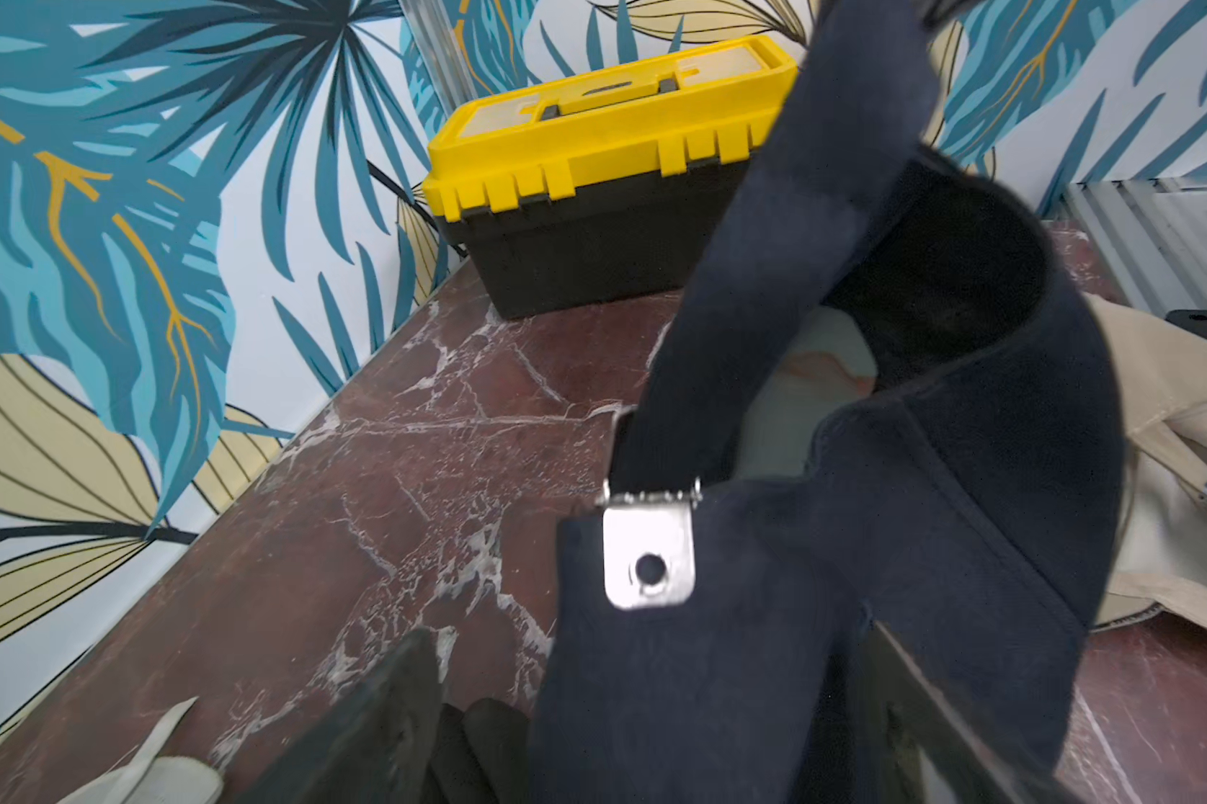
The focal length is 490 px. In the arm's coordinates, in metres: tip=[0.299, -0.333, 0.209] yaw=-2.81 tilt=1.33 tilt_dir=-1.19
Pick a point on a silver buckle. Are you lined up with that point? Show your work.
Silver buckle: at (650, 553)
Going straight down, the gripper lands at: (649, 644)
Gap right in the image ~ 0.004 m
Gap up in the image ~ 0.004 m
Image right, in the arm's axes = (cos(yaw), sin(yaw)) = (cos(-2.81), sin(-2.81)) = (-0.946, -0.326)
Image up, in the arm's axes = (-sin(yaw), cos(yaw)) = (0.326, -0.946)
Move = gap right * image right + gap up * image up = 0.004 * (-0.946, -0.326) + 0.004 * (0.326, -0.946) = (-0.002, -0.005) m
New position = tip + move = (0.299, -0.333) + (-0.002, -0.005) = (0.297, -0.338) m
Length of the move = sqrt((-0.002)**2 + (-0.005)**2) = 0.005 m
Lined up (within 0.02 m)? 0.005 < 0.02, so yes
